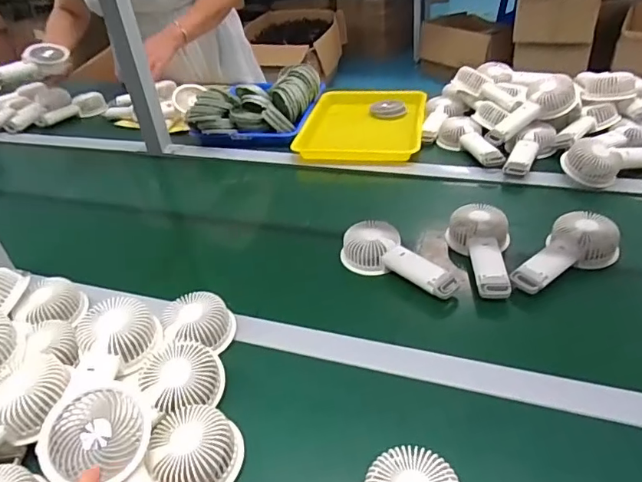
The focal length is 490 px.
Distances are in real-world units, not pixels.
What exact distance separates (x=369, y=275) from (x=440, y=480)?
32.0 centimetres

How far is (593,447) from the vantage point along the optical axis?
45.3 cm

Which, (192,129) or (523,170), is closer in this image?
(523,170)

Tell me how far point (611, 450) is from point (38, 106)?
137.6 cm

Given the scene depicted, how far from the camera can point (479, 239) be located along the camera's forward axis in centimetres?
67.4

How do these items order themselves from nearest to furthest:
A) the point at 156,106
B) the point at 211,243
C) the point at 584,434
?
the point at 584,434 < the point at 156,106 < the point at 211,243

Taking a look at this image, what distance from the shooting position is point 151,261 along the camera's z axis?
114.4cm

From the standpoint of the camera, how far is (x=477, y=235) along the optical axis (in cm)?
68.0

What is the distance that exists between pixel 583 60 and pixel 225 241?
1.791 meters

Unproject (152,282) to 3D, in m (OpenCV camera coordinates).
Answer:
(-0.397, 0.098, 1.152)

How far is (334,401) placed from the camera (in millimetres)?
539

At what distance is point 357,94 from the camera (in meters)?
1.142

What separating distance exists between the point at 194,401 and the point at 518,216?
661 mm

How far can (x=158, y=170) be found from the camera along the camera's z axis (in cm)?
109.8

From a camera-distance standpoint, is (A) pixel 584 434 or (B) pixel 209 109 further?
(B) pixel 209 109

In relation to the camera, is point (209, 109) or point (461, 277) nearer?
point (461, 277)

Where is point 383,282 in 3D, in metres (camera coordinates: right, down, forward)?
(0.087, 0.058, 0.686)

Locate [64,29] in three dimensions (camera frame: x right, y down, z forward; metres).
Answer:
(-0.676, -0.556, 1.287)

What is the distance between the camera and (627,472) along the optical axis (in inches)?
17.01

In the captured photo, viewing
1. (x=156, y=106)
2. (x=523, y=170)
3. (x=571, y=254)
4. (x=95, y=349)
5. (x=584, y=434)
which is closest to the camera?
(x=584, y=434)

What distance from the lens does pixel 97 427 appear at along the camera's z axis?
1.462 ft

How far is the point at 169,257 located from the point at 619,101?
3.212 feet

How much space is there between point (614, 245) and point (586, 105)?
1.290 ft
